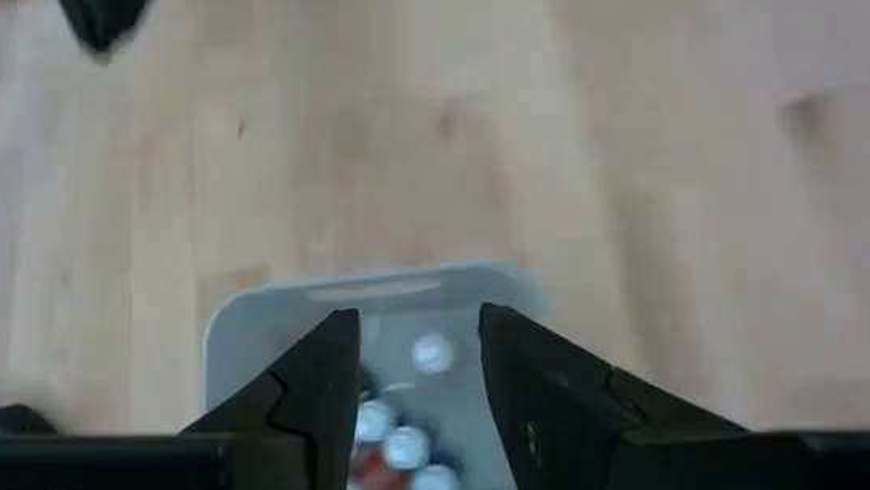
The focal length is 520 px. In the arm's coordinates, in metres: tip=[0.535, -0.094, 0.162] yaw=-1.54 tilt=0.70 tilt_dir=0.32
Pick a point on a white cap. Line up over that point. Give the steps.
White cap: at (436, 484)
Going straight down, the gripper lands at: (466, 363)
Gap right in the picture ~ -0.015 m
Gap up in the picture ~ -0.052 m
Picture right, in the arm's axes = (cos(yaw), sin(yaw)) = (cos(-1.54), sin(-1.54)) = (0.031, -1.000)
Picture up, in the arm's axes = (-sin(yaw), cos(yaw)) = (1.000, 0.031)
Move = gap right * picture right + gap up * picture up = -0.015 * (0.031, -1.000) + (-0.052) * (1.000, 0.031) = (-0.052, 0.013) m
Goal = tip + move = (0.535, -0.094) + (-0.052, 0.013) = (0.483, -0.081) m
Distance to move = sqrt((-0.052)**2 + 0.013**2) = 0.054 m
Lined up before the move (within 0.02 m)? 0.054 >= 0.02, so no
